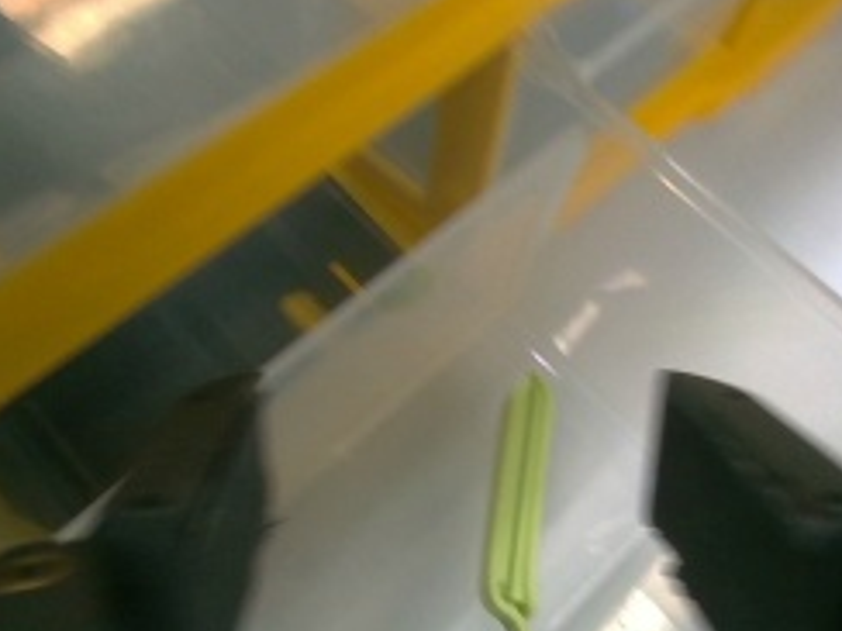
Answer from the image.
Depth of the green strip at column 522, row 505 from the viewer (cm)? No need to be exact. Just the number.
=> 17
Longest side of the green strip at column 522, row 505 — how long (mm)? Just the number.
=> 62
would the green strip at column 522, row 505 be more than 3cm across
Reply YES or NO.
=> NO
